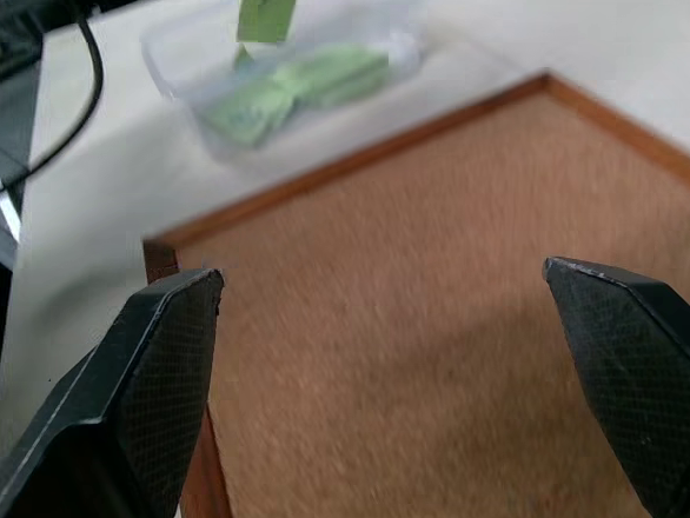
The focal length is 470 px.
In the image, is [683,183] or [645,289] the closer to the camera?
[645,289]

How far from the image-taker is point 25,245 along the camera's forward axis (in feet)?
1.13

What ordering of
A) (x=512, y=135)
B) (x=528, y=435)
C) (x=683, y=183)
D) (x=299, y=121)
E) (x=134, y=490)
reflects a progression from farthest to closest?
(x=299, y=121) > (x=512, y=135) > (x=683, y=183) > (x=528, y=435) > (x=134, y=490)

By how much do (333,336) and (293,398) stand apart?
1.37 inches

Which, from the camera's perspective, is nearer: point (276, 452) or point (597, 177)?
point (276, 452)

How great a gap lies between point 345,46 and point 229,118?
4.78 inches

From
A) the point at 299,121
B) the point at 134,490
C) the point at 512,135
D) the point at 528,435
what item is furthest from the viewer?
the point at 299,121

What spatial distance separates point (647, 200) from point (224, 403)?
23.5cm

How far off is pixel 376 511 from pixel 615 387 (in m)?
0.12

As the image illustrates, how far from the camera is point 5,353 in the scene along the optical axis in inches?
10.88

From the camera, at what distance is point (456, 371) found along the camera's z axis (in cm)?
20.0

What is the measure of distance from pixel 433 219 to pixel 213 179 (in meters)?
0.17

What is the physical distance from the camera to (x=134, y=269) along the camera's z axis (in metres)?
0.30

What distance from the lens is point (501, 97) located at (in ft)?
1.03

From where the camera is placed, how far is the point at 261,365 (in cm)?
22.5

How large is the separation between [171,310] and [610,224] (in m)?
0.23

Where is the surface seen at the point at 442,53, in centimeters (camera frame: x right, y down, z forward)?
(8.4, -17.8, 39.7)

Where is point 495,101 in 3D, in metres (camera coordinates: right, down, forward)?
(0.102, -0.107, 0.313)

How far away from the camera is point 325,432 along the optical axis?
0.640ft

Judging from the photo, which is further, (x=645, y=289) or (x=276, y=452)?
(x=276, y=452)

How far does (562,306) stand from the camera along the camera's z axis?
0.10m

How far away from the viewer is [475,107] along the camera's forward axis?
312 millimetres

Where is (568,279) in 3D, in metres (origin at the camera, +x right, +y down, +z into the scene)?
(0.045, 0.004, 0.093)
